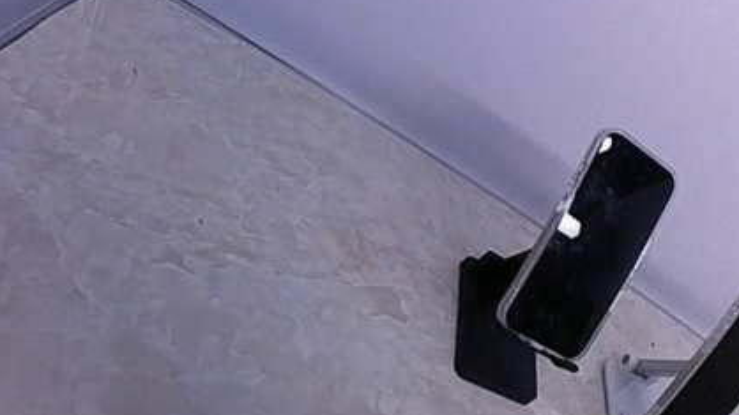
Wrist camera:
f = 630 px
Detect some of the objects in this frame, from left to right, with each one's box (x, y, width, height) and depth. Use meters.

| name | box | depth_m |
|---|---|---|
| black phone stand | [454, 251, 83, 153] | 0.431 |
| smartphone | [497, 131, 178, 233] | 0.384 |

